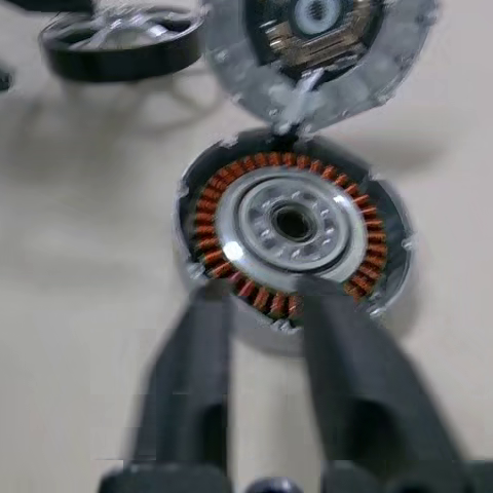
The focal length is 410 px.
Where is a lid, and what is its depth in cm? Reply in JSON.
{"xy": [305, 64], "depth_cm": 16.3}
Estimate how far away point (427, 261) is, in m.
0.177
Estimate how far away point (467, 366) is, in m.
0.154
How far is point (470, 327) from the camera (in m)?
0.163
